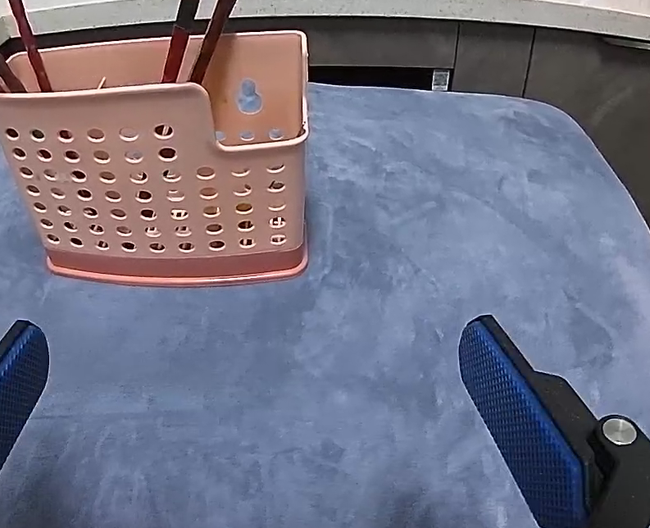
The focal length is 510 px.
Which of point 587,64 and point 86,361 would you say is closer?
point 86,361

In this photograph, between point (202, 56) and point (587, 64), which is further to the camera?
point (587, 64)

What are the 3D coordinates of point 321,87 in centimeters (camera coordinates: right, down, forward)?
(-0.1, -18.5, 51.4)

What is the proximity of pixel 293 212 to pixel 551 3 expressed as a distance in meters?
0.55

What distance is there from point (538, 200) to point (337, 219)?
0.563 feet

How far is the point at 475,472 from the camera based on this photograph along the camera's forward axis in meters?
0.25

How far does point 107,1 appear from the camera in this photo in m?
0.58

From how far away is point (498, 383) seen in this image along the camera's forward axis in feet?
0.35

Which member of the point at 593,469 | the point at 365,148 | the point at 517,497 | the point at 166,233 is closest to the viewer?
the point at 593,469

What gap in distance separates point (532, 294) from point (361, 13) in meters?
0.46

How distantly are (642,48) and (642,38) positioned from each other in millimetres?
17

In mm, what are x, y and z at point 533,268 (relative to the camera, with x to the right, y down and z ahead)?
(149, 7, 344)

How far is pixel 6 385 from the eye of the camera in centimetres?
9.0

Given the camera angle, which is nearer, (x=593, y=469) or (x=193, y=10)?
(x=593, y=469)

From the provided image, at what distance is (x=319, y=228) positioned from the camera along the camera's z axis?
1.203ft

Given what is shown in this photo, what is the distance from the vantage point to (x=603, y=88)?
2.292 feet

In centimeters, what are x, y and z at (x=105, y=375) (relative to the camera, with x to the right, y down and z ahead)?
(-12.6, 6.9, 27.5)

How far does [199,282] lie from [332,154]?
0.571ft

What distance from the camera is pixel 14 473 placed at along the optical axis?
22.4 cm

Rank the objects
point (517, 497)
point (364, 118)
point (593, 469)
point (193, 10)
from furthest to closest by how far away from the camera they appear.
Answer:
1. point (364, 118)
2. point (517, 497)
3. point (193, 10)
4. point (593, 469)

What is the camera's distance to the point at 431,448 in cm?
25.6

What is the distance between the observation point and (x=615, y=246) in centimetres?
35.7

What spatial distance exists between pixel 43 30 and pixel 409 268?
2.070 feet
